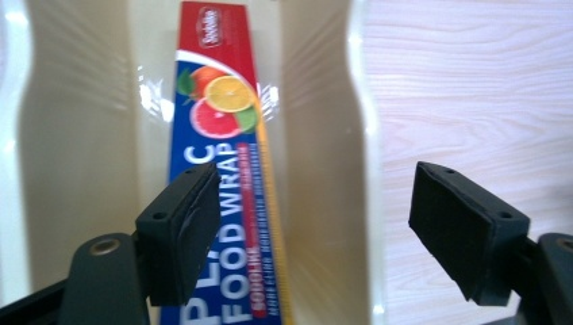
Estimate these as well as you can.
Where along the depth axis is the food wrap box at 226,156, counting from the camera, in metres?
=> About 0.152 m from the camera.
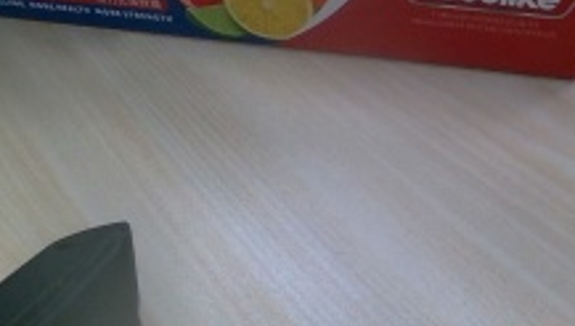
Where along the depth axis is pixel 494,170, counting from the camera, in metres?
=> About 0.169 m from the camera.
